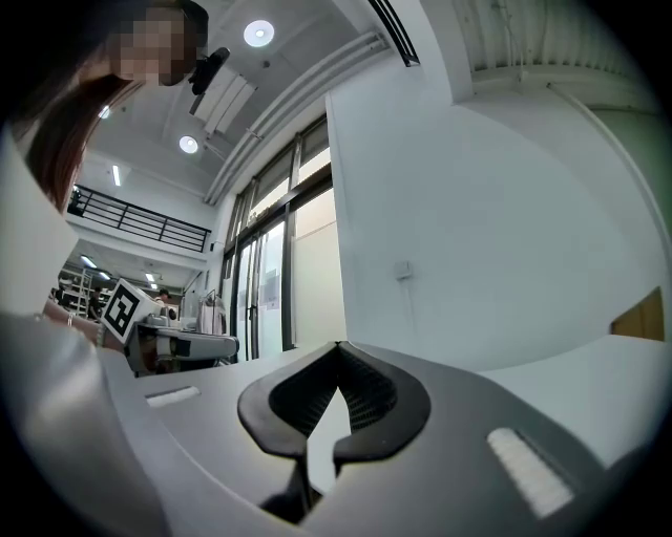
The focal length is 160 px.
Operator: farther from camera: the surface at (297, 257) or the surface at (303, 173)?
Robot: The surface at (303, 173)
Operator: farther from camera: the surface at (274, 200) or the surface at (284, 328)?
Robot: The surface at (274, 200)
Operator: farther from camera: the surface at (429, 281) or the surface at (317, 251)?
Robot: The surface at (317, 251)
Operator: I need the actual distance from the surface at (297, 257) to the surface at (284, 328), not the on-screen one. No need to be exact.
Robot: 3 ft
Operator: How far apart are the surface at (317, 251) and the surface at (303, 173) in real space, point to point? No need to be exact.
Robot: 5 ft
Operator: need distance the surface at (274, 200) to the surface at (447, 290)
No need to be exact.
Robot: 9 ft
